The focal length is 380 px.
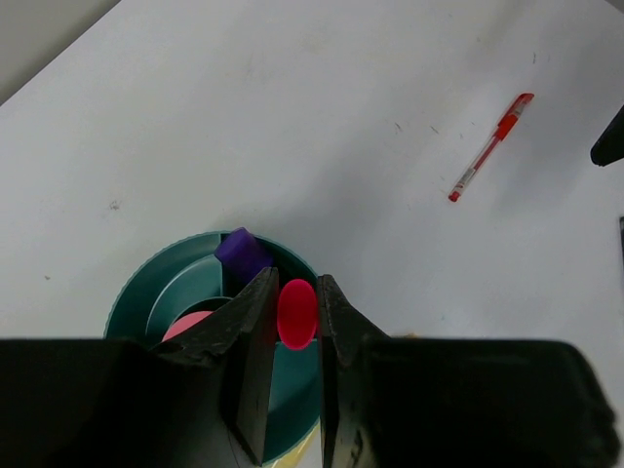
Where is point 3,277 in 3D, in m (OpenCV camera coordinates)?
(-0.263, 0.034, 0.323)

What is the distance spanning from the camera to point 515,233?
0.373 metres

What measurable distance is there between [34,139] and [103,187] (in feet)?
0.259

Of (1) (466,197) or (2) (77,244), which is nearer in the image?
(2) (77,244)

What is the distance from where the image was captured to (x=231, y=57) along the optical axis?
14.96 inches

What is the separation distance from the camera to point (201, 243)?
0.889 ft

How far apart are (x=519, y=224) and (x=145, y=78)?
391 mm

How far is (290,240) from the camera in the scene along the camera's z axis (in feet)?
1.152

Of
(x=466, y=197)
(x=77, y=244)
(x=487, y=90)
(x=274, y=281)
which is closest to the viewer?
(x=274, y=281)

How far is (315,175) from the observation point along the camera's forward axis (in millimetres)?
365

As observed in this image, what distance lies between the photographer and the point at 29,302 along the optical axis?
32.1cm

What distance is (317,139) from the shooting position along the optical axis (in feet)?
1.220

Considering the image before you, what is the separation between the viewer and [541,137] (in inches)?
15.55

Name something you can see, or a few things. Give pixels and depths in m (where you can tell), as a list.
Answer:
- purple-blue cap (240,252): 0.235 m
- pink marker (296,314)

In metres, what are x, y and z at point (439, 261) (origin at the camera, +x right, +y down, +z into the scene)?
(0.120, 0.023, 0.360)

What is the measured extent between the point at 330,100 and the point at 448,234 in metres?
0.175

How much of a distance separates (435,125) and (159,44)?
28.7 cm

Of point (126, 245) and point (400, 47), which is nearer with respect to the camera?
point (126, 245)
